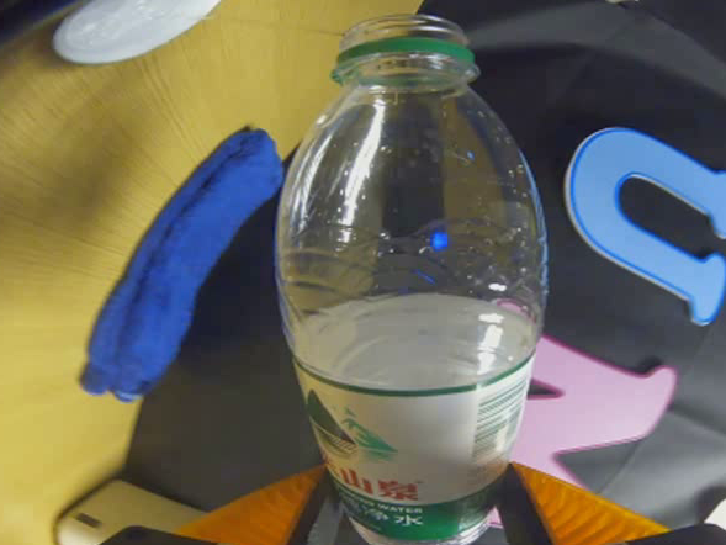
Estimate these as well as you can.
viewer distance to the surface at (480, 345): 7.6 cm
camera depth of the surface at (237, 206): 41.7 cm
the surface at (647, 487) distance to camera: 40.7 cm
the surface at (346, 370)/the surface at (277, 84) farther from lens: the surface at (277, 84)
the surface at (705, 300)-the surface at (465, 536) closer to camera: the surface at (465, 536)
line length the surface at (465, 536) to the surface at (237, 206): 40.4 cm
d(the surface at (705, 300), the surface at (647, 487)): 35.1 cm
